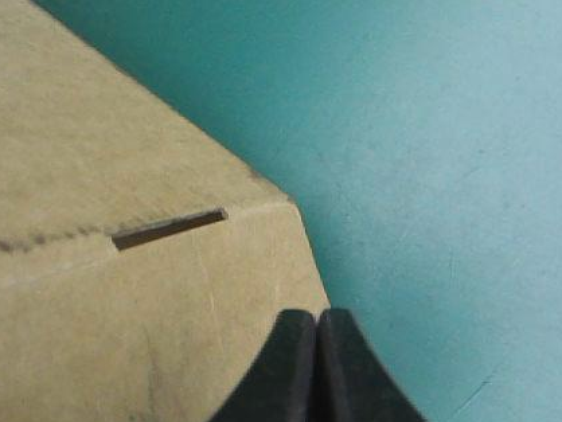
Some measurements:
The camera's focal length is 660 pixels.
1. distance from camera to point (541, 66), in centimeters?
31.3 cm.
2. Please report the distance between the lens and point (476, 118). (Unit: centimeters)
31.6 cm.
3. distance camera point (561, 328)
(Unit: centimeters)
30.2 cm.
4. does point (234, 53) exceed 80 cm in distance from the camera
No.
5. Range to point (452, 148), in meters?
0.317 m.
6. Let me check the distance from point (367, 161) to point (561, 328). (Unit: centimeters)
11.7 cm.
